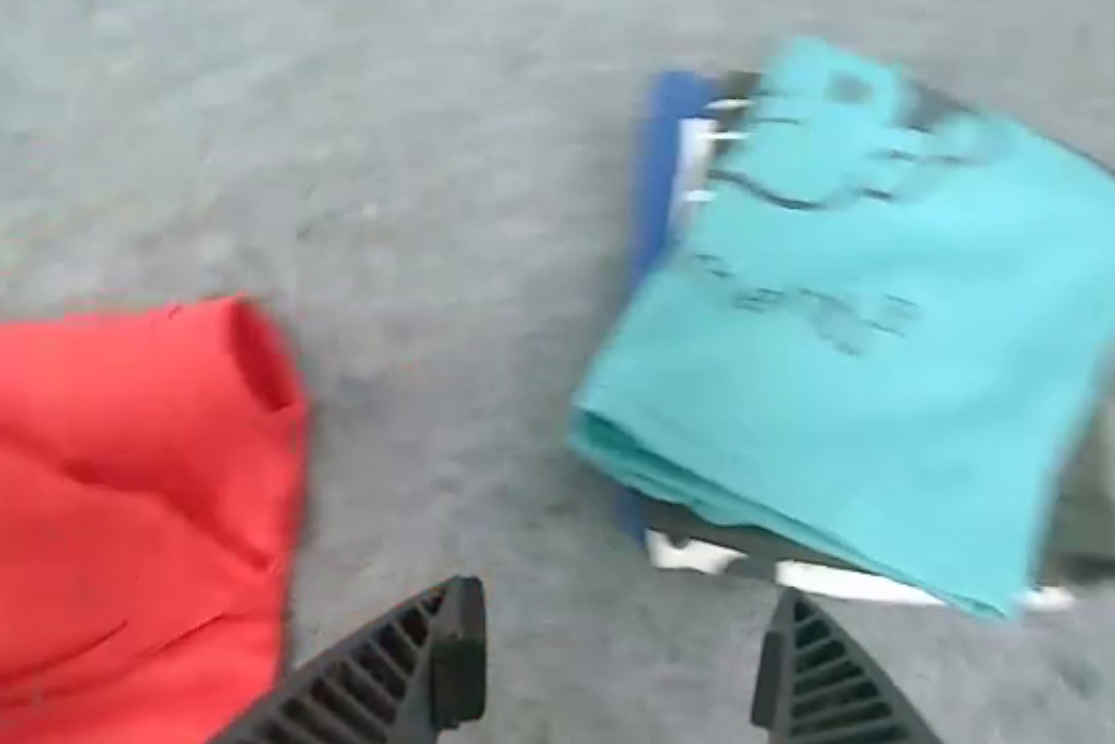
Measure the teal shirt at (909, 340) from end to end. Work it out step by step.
Physical size ~ 13.3 cm
Edges: (681, 242), (1087, 417)
Apparent size = sqrt((1087 - 681)**2 + (417 - 242)**2) = 442 px
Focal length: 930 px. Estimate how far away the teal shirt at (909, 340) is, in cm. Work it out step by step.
Distance from the camera = focal length * physical size / apparent size = 930 * 13.3 / 442 = 28.0 cm
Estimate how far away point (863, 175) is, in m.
0.31
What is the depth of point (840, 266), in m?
0.30
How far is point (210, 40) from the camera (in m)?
0.35
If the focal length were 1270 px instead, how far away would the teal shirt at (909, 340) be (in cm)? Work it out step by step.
Distance from the camera = focal length * physical size / apparent size = 1270 * 13.3 / 442 = 38.2 cm
